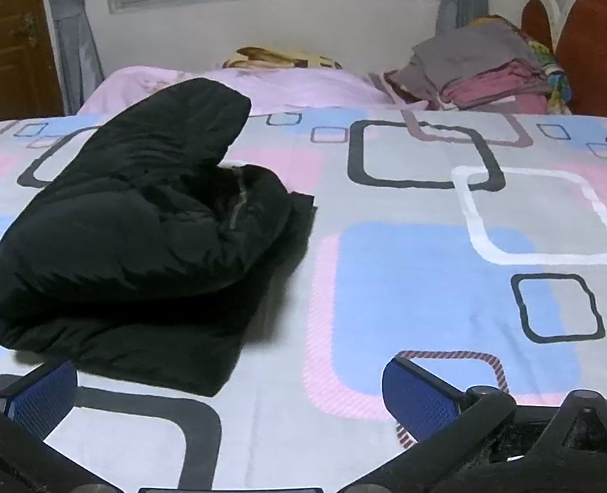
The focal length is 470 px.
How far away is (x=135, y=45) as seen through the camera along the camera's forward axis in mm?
1969

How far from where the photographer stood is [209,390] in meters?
0.26

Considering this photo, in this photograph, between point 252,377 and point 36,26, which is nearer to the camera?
point 252,377

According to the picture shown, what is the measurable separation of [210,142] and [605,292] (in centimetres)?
36.0

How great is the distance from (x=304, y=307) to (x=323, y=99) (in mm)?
779

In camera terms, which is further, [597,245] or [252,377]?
[597,245]

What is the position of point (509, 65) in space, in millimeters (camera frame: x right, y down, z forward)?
(759, -637, 1478)

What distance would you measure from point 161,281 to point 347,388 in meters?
0.13

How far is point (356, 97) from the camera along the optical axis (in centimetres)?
104.7

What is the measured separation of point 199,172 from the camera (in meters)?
0.33

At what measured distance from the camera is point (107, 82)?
1.38m

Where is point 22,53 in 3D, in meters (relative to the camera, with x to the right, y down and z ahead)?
(-1.347, -0.966, 1.853)

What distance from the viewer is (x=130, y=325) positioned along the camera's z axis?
0.27 m

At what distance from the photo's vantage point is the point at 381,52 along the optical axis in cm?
203.0

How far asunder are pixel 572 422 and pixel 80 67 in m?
2.27

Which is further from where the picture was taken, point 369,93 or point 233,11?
point 233,11

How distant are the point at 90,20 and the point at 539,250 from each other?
7.238ft

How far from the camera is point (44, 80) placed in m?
1.95

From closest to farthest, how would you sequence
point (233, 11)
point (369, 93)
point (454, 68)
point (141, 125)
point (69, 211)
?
point (69, 211)
point (141, 125)
point (369, 93)
point (454, 68)
point (233, 11)

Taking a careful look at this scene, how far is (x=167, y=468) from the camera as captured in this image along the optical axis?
221 mm

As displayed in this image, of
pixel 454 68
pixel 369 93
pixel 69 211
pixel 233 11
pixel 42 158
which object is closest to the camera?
pixel 69 211

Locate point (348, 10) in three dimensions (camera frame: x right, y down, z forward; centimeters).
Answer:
(23.4, -106.4, 193.5)

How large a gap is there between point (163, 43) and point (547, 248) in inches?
80.26
